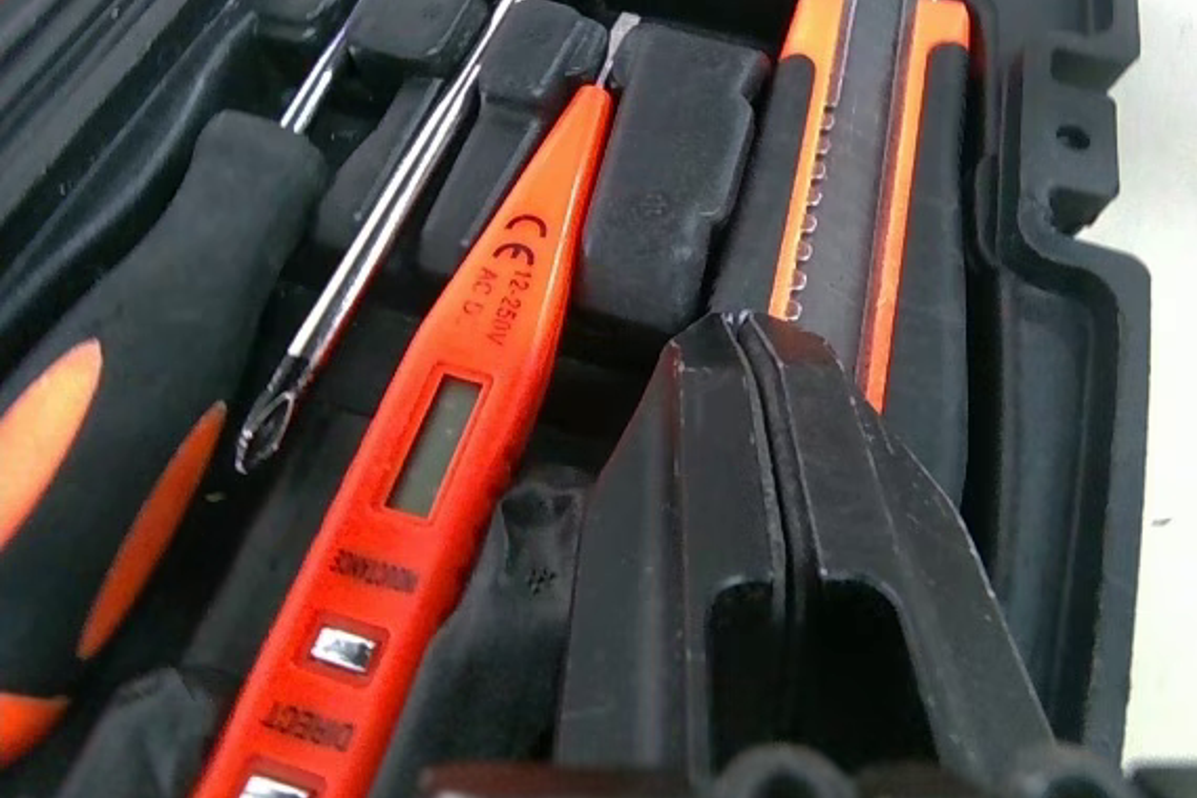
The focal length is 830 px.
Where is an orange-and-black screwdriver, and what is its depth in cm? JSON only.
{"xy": [385, 572], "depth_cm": 8.5}
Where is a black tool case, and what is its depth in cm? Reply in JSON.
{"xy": [198, 15], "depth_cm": 12.0}
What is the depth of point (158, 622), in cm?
9.2
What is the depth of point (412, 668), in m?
0.082
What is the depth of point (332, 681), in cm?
8.1
